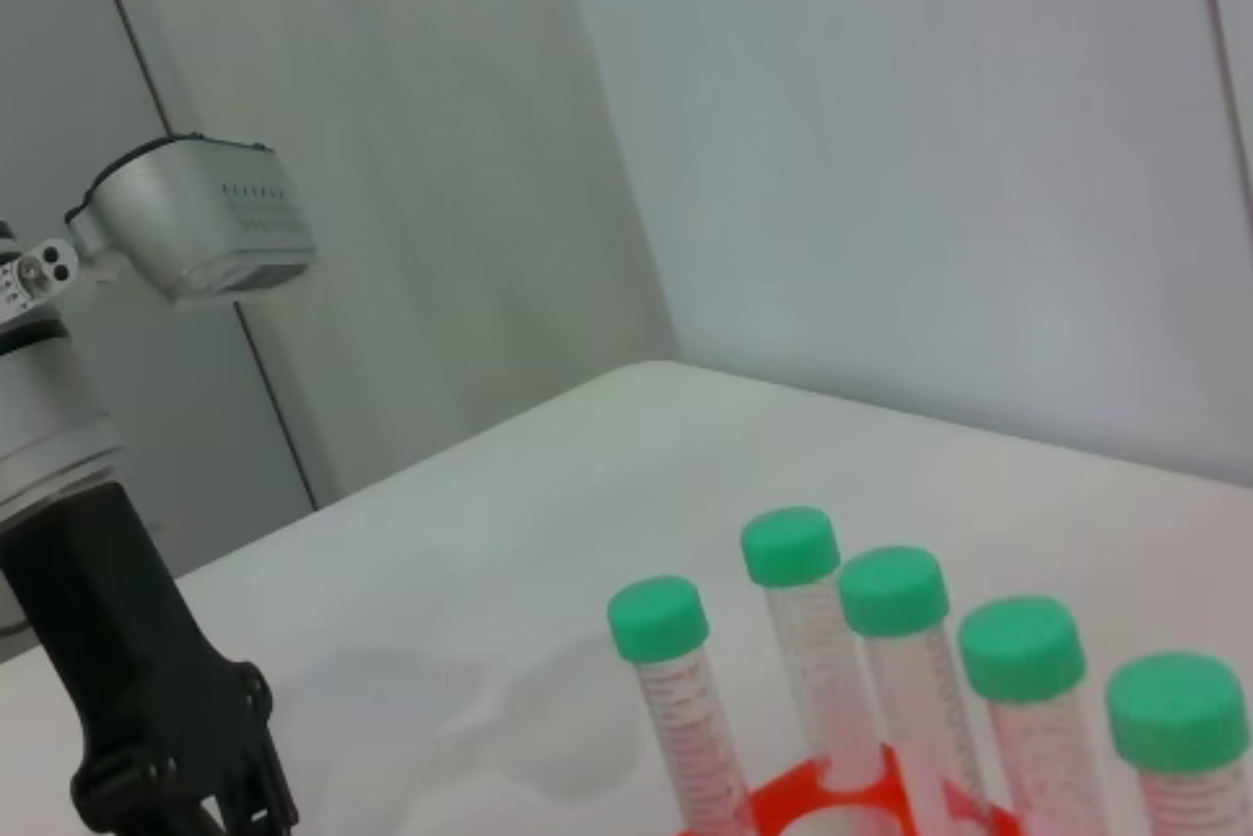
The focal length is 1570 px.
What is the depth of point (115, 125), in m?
1.664
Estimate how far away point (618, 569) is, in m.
0.678
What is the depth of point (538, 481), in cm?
80.9
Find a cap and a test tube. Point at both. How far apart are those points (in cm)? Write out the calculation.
Cap: at (1173, 702), depth ~ 24.6 cm
Test tube: at (787, 546), depth ~ 34.1 cm
Difference across the image ~ 4.1 cm
Depth difference = 34.1 - 24.6 = 9.5 cm
Straight-line distance = sqrt(difference across the image**2 + depth difference**2) = sqrt(4.1**2 + 9.5**2) = 10.3 cm
